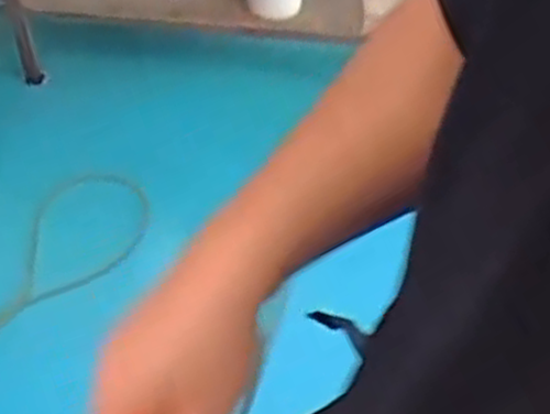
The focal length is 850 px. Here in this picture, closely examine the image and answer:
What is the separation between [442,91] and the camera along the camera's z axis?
424mm

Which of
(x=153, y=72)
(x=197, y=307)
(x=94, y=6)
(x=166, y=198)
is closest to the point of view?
(x=197, y=307)

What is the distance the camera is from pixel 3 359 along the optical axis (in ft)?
4.872

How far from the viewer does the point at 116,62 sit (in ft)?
6.377

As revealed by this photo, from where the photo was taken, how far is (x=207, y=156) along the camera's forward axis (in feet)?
7.249

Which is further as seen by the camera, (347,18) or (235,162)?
(235,162)

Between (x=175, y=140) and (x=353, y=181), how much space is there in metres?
1.746

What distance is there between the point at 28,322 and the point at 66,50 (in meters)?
0.641

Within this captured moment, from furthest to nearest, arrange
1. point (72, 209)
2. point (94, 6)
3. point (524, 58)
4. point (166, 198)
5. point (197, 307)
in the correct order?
point (166, 198) > point (94, 6) > point (72, 209) > point (197, 307) > point (524, 58)

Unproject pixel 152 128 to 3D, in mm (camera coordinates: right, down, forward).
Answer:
(-301, -193, 2089)

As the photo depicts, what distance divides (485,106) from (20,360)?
52.89 inches

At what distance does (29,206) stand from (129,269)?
1.472 feet

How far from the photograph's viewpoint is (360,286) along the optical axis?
56.0cm

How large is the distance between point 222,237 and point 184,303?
37 millimetres

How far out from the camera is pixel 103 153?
2055mm

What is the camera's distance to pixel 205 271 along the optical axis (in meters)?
0.419

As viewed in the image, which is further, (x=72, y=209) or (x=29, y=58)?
(x=29, y=58)

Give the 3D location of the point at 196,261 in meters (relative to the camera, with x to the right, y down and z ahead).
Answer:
(-0.039, 0.027, 0.422)

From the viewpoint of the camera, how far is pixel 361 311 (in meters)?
0.561

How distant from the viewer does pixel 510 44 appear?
0.929 ft

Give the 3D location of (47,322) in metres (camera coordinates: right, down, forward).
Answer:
(-0.410, 0.208, 1.547)

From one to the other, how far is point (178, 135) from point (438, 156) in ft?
6.075

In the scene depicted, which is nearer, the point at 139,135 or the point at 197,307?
the point at 197,307
